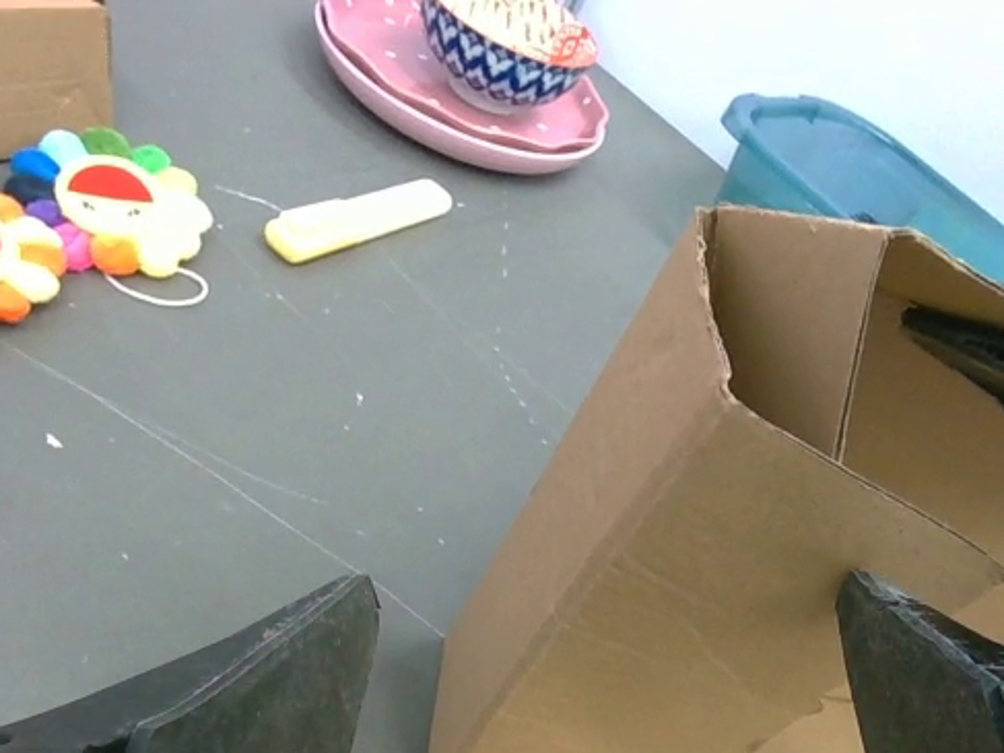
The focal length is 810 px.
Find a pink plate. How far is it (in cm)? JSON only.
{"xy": [374, 25], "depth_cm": 52.3}
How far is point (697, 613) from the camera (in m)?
0.165
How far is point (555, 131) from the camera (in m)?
0.549
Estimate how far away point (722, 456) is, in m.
0.138
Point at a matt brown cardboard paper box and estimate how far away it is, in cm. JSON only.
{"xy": [763, 446], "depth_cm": 13.4}
